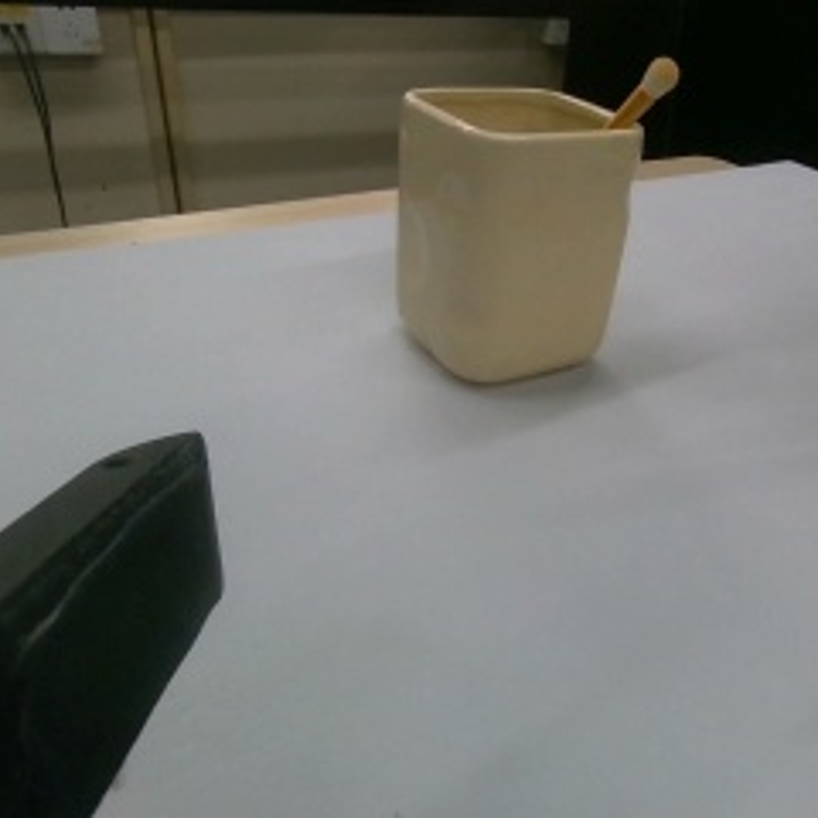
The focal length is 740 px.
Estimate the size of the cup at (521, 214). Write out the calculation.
Physical span ≈ 13.4 cm
Endpoints: (521, 90), (521, 376)
Span in the image = 376 − 90 = 286 px
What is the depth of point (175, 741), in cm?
18.1
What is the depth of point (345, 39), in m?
1.479
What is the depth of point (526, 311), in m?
0.306
